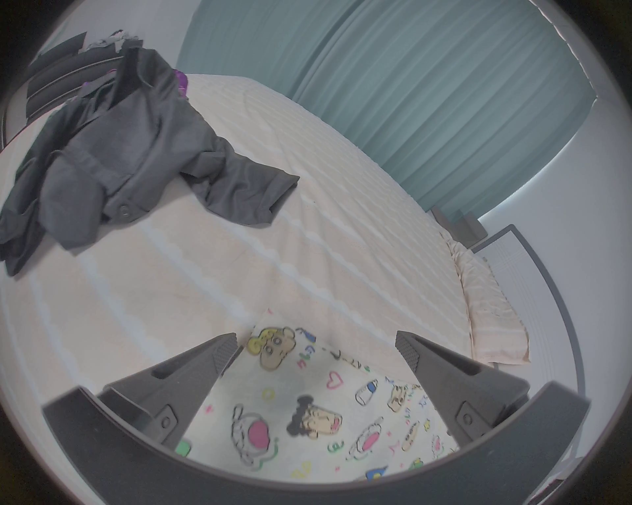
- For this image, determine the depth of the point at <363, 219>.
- 39.5cm
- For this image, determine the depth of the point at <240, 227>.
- 20.9cm
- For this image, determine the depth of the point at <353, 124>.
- 101.3cm
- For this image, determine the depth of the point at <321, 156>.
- 47.7cm
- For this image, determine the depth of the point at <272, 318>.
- 16.9cm
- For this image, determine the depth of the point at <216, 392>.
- 10.6cm
